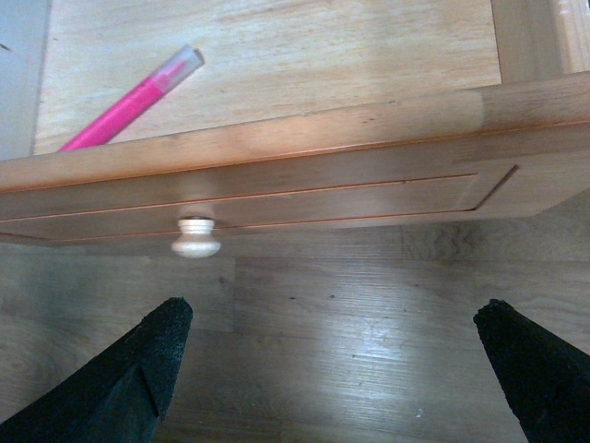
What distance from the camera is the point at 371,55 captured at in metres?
0.23

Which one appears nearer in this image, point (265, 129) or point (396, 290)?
point (265, 129)

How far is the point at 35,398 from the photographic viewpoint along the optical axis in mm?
615

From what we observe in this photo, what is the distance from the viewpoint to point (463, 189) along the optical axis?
0.15 metres

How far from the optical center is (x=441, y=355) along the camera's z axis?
45.0 cm

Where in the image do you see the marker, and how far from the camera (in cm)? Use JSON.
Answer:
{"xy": [130, 101], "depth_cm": 25.6}

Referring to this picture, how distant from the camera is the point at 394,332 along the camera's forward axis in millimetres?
471

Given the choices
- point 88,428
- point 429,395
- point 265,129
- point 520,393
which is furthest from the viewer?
point 429,395

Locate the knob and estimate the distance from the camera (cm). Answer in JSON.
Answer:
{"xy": [194, 236], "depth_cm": 19.6}

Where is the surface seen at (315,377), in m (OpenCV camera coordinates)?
(0.027, 0.202, 0.489)

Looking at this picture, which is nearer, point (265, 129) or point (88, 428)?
point (88, 428)

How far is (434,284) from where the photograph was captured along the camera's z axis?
464 mm

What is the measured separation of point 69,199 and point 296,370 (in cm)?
41.0

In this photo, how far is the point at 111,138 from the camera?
0.879 feet

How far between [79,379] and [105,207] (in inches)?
4.99

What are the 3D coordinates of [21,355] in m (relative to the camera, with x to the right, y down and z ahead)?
(-0.481, 0.228, 0.639)

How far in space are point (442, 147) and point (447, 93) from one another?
0.01 metres

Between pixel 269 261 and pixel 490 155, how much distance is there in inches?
17.25

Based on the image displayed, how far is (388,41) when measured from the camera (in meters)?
0.22
